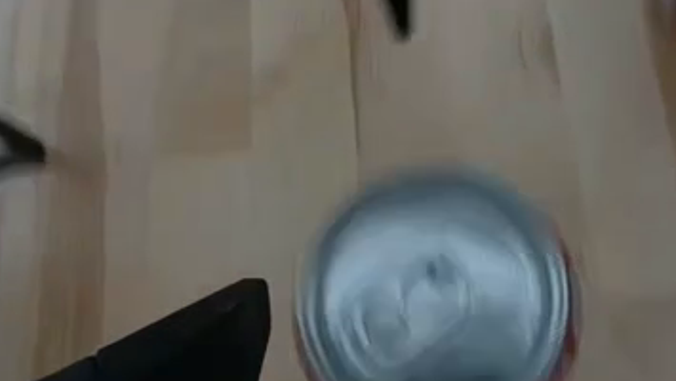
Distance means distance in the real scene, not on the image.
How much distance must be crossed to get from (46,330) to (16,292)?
0.023 m

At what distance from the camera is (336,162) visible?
0.891 feet

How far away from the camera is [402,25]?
13.9cm

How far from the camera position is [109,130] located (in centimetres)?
30.1

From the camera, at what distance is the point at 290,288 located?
0.842ft

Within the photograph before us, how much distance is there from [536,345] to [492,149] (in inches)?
6.07

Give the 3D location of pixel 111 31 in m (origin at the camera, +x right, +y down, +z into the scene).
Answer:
(-0.109, -0.077, 0.321)

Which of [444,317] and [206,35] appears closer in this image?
[444,317]

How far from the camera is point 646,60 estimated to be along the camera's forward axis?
258 mm

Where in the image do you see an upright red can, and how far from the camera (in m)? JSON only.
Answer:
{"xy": [437, 311], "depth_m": 0.119}

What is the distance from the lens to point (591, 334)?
0.737ft

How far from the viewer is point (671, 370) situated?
214 millimetres

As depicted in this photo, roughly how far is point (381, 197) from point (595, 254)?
142 millimetres

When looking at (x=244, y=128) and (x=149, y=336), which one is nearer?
(x=149, y=336)

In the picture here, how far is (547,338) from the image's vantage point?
115 millimetres

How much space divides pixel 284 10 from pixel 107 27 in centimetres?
8.9

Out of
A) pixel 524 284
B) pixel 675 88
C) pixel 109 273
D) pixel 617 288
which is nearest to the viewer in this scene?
pixel 524 284

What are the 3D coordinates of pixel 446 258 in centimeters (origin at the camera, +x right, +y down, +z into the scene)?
(2.2, 1.3, 12.1)
